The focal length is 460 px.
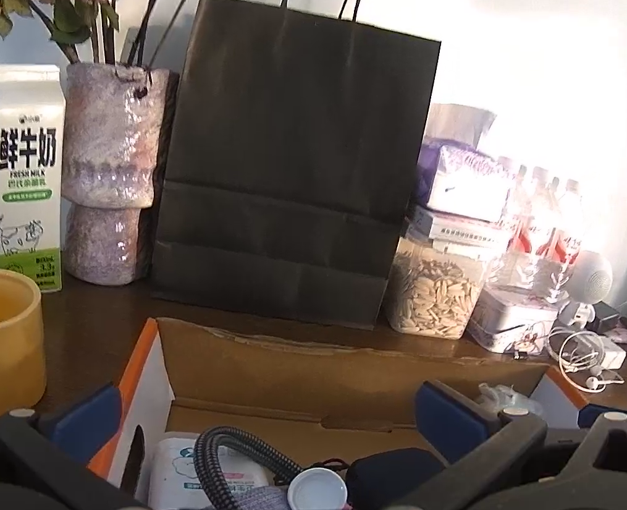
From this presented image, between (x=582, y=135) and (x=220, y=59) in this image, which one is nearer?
(x=220, y=59)

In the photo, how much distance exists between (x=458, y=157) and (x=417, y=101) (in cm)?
7.0

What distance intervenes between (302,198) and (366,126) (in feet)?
0.325

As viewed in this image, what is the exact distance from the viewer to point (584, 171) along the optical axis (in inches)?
24.37

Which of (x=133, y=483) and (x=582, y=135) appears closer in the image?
(x=133, y=483)

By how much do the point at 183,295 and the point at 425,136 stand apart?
1.089 ft

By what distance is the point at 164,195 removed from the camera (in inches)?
17.83

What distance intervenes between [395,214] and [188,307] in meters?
0.241

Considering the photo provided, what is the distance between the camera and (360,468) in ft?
0.878

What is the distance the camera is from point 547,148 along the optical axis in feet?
1.966

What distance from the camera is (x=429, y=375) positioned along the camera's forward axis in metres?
0.339

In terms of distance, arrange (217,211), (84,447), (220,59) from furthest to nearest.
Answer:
(217,211) > (220,59) > (84,447)

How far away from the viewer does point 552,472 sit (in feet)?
0.271

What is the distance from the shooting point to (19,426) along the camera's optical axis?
7.6 cm

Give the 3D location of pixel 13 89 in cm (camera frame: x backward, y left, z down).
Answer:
(-34.8, 27.7, -16.0)

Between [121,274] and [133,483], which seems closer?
[133,483]

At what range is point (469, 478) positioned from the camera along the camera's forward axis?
0.070 meters

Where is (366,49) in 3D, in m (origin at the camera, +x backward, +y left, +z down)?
(-0.434, -0.056, -0.208)

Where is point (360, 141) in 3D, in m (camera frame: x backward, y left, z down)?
(-0.458, -0.049, -0.115)

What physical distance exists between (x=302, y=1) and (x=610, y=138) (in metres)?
0.506

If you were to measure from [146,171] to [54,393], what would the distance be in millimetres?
247

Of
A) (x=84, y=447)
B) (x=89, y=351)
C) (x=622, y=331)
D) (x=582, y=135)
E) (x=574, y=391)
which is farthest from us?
(x=622, y=331)

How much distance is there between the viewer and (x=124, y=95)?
0.404m
